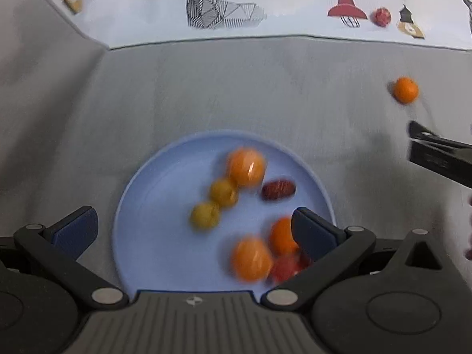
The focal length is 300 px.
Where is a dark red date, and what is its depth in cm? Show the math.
Position in the image: (279, 189)
Opposite edges: (260, 193), (296, 185)
Apparent size = √((296 − 260)² + (193 − 185)²) = 37 px
Physical size ≈ 3.5 cm
Distance = focal length × physical size / apparent size = 300 × 3.5 / 37 = 28.4 cm
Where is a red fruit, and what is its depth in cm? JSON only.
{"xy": [286, 267], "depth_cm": 22.6}
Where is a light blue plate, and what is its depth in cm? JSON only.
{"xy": [157, 191], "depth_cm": 28.4}
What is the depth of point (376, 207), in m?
0.266
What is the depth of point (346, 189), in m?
0.282
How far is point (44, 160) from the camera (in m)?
0.283
